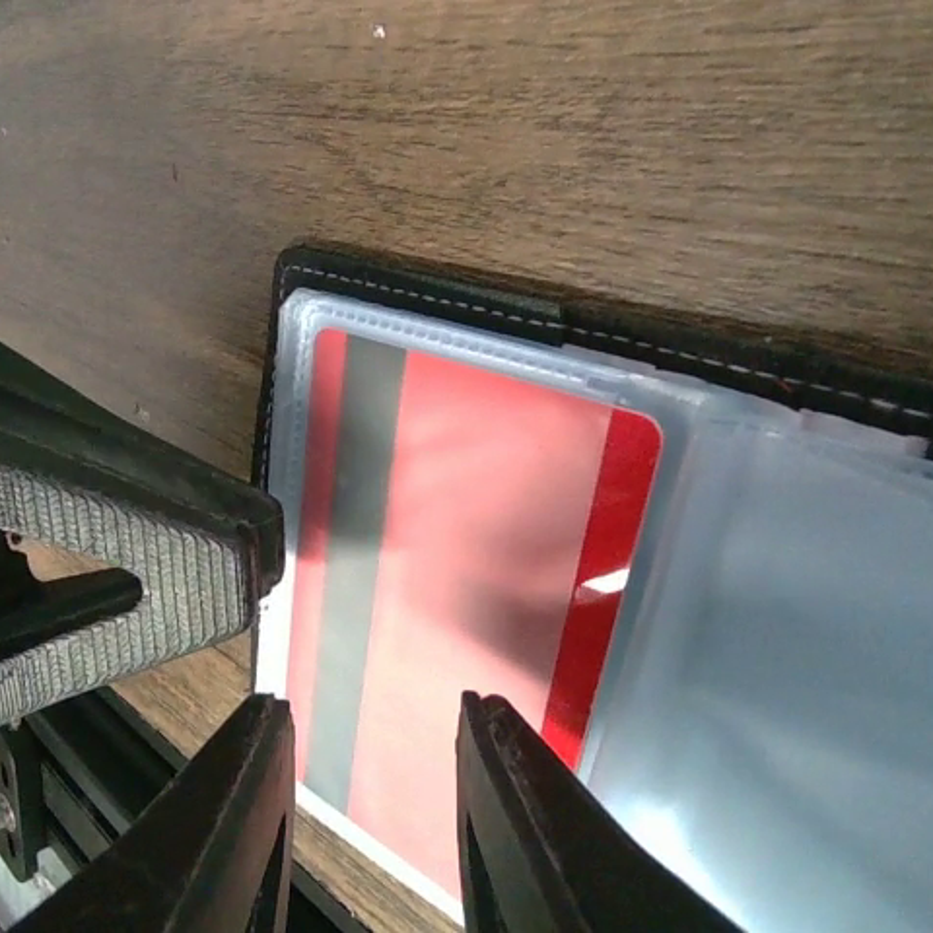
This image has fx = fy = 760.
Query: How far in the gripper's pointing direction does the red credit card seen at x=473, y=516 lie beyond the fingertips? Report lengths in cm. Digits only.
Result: 2.0
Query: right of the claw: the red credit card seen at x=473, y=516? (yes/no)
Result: yes
